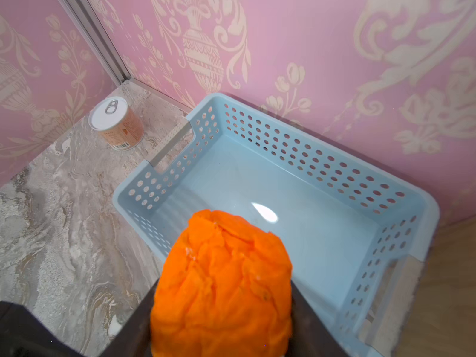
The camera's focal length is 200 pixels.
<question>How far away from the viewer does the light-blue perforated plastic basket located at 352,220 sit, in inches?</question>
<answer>10.9 inches</answer>
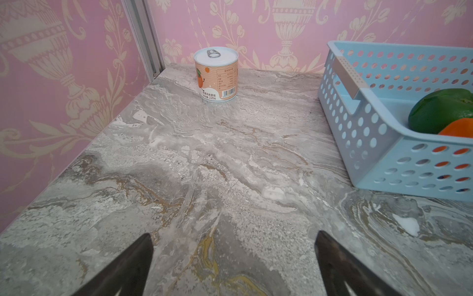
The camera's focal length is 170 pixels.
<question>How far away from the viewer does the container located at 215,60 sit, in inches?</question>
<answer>10.7 inches</answer>
